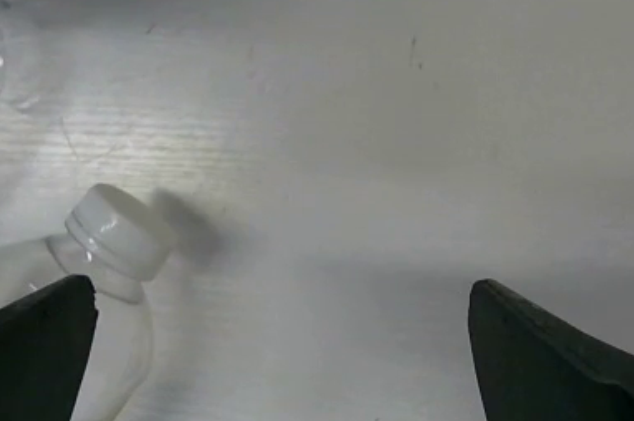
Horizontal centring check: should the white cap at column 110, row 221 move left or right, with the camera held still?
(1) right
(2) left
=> 1
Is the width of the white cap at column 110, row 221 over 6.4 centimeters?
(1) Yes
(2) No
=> 2
